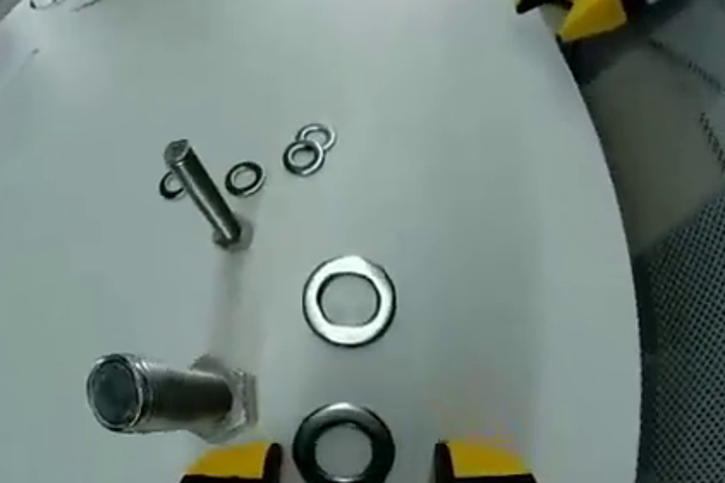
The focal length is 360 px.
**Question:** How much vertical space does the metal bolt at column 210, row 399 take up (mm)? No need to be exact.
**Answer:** 68

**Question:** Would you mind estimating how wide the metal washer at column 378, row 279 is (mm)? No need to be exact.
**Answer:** 36

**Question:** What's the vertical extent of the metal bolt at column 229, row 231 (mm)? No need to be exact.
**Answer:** 62

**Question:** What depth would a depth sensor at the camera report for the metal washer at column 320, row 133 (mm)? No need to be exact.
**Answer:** 169

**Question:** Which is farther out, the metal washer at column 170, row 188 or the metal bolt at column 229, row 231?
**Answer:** metal washer

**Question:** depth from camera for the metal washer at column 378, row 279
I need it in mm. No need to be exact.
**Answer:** 144

